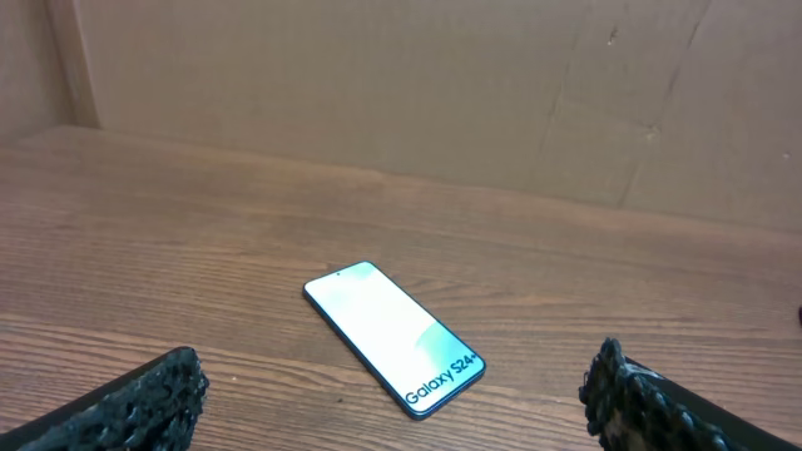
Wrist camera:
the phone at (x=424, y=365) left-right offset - Right by 17 millimetres.
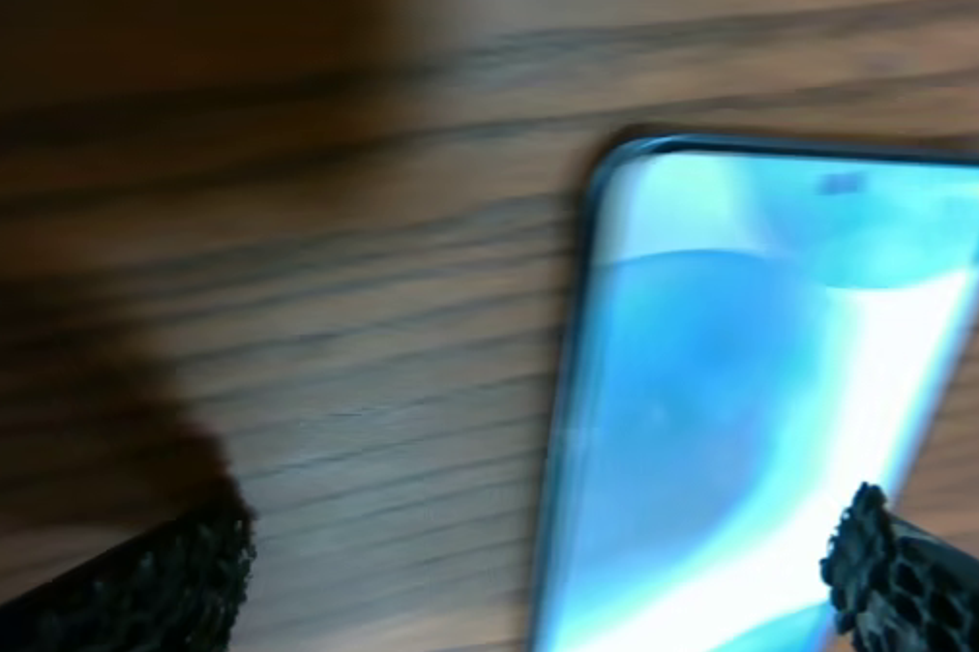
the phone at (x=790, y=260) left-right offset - Right by 39 millimetres.
